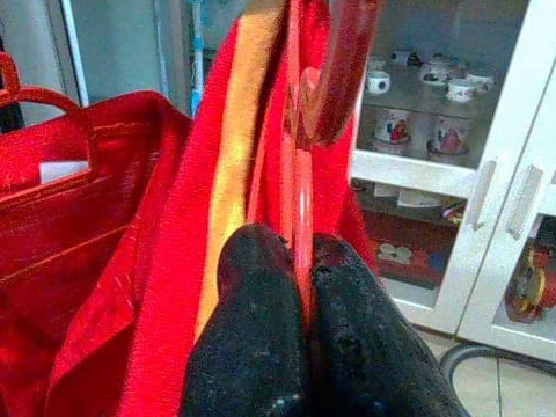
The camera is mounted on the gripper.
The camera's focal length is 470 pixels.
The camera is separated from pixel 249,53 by 6.3 inches.
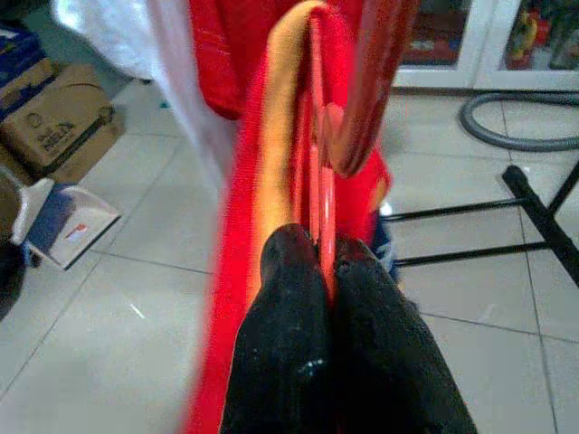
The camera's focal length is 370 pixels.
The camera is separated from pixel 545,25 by 38.0 inches.
